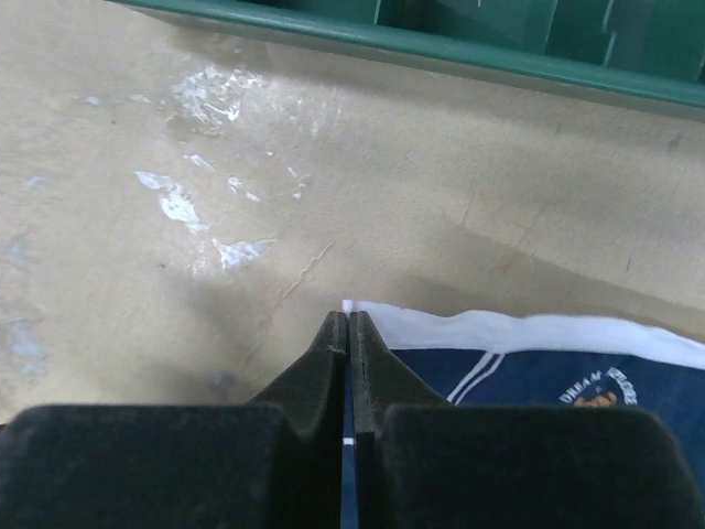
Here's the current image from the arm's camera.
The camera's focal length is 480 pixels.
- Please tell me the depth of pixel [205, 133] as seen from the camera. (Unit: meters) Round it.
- Approximately 0.22 m.
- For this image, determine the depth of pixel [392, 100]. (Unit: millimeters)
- Approximately 202 mm.
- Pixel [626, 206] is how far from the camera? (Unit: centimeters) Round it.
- Approximately 20 cm.
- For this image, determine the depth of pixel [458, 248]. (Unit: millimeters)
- Approximately 212 mm.
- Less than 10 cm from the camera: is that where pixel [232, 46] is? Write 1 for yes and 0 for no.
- 0
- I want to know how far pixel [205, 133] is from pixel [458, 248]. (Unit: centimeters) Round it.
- Approximately 12 cm.
